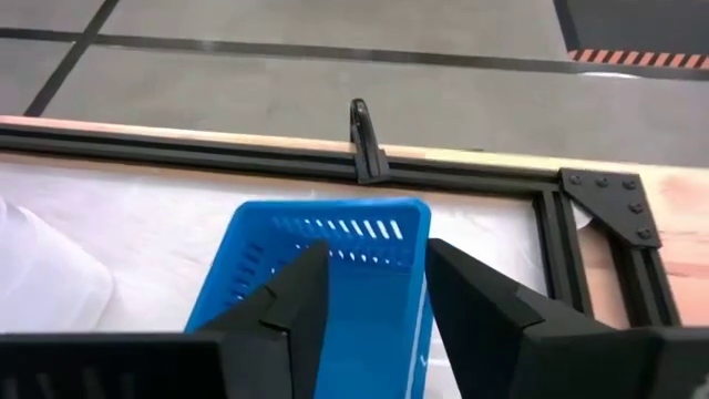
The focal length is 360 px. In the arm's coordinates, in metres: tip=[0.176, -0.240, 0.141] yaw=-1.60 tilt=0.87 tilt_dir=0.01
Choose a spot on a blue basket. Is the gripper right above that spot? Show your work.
Blue basket: at (378, 372)
Where the gripper would land: (378, 336)
Error right in the image ≈ 0.000 m
Error up in the image ≈ -0.022 m
Image right, in the arm's axes = (cos(yaw), sin(yaw)) = (cos(-1.60), sin(-1.60)) = (-0.029, -1.000)
Image up, in the arm's axes = (-sin(yaw), cos(yaw)) = (1.000, -0.029)
Move = error right × image right + error up × image up = 0.000 × (-0.029, -1.000) + (-0.022) × (1.000, -0.029) = (-0.022, 0.001) m
Goal = tip + move = (0.176, -0.240) + (-0.022, 0.001) = (0.154, -0.239) m
Distance to move = √((-0.022)² + 0.001²) = 0.022 m
Lined up (within 0.02 m)? 0.022 ≥ 0.02, so no
